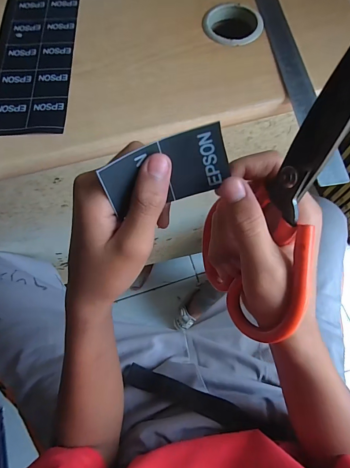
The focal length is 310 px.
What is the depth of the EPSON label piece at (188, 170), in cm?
18.5
